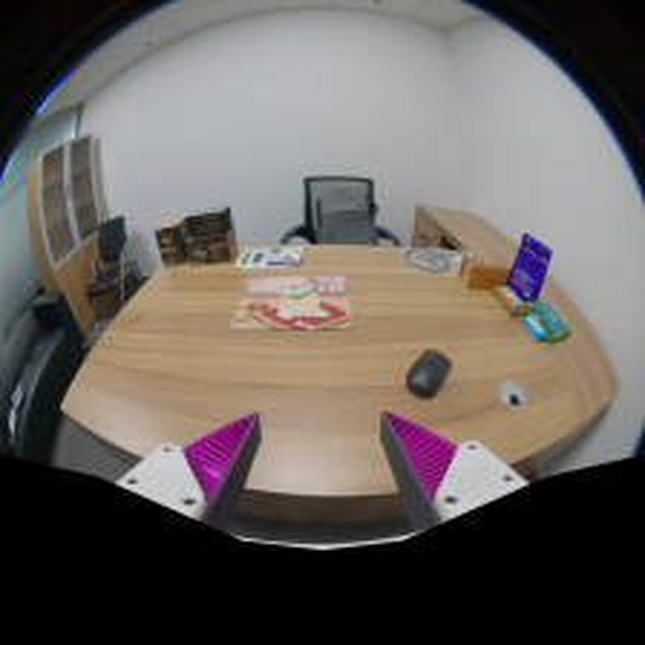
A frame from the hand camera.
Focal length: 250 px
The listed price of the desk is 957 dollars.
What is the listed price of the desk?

957 dollars

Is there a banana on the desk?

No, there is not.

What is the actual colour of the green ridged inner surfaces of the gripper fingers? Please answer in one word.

Magenta

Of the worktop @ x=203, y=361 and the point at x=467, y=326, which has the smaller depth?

worktop @ x=203, y=361

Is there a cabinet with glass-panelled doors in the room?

Yes, a cabinet with glass-panelled doors stands on the left.

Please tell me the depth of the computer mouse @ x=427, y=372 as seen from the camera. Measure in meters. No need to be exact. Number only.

0.37

